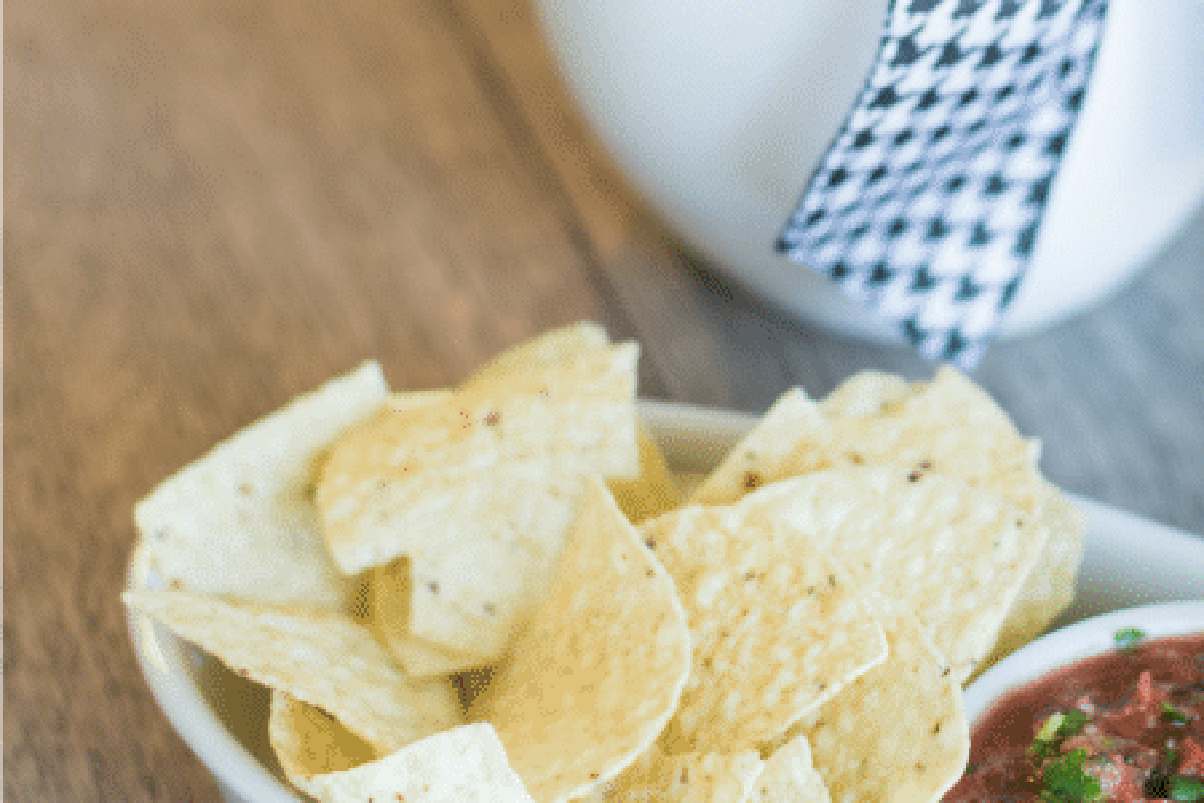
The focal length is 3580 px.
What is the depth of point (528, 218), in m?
0.788
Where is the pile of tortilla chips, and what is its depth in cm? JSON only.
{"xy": [632, 654], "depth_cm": 61.0}
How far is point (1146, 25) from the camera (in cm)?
69.8
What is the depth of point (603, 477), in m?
0.652
